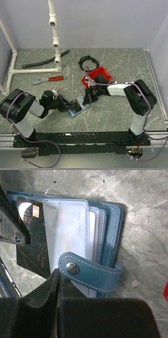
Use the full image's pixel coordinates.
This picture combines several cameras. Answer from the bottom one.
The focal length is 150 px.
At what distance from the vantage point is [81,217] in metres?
0.11

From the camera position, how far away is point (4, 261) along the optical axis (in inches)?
11.59

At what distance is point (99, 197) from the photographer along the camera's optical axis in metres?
0.11

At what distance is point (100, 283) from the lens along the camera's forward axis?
10.7cm

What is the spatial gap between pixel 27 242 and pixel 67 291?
0.10 meters

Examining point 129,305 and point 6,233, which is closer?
point 129,305

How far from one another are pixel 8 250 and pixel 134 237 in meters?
0.23

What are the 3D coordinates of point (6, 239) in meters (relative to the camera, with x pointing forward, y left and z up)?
(0.161, 0.087, 0.016)

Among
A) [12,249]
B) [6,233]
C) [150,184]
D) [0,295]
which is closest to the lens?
[150,184]

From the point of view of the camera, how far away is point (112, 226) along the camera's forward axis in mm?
107

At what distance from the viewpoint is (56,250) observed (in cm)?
14.7

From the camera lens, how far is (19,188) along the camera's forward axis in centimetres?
17.8

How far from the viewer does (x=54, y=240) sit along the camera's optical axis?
143 mm

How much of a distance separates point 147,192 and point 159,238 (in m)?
0.03

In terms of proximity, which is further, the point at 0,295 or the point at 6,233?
the point at 0,295

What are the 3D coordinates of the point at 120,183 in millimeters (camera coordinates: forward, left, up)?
(101, -23, 46)

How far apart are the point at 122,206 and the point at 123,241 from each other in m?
0.02

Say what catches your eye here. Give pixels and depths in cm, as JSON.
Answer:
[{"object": "dark credit card", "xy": [32, 247], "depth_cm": 17.1}]
